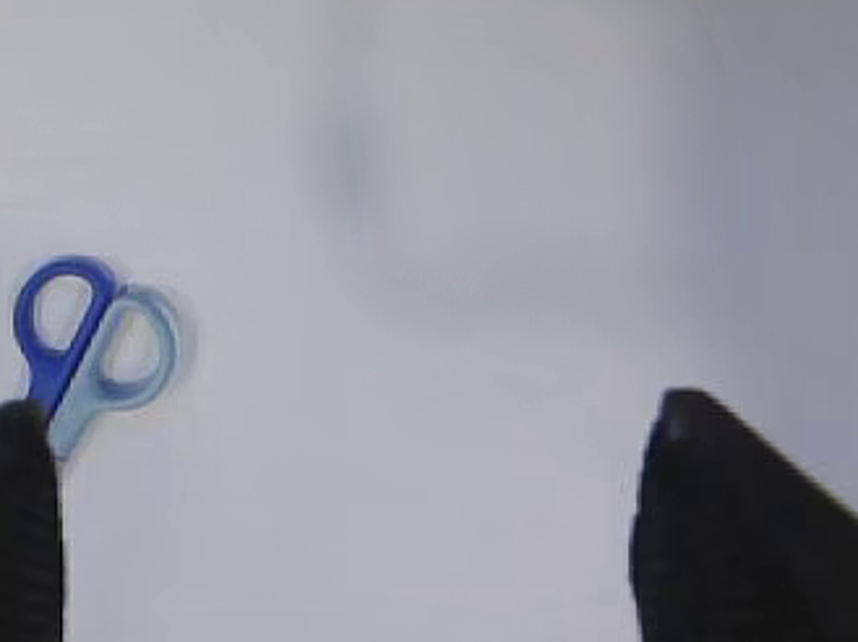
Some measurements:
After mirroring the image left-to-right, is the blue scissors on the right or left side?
right
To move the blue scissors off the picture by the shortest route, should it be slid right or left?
left
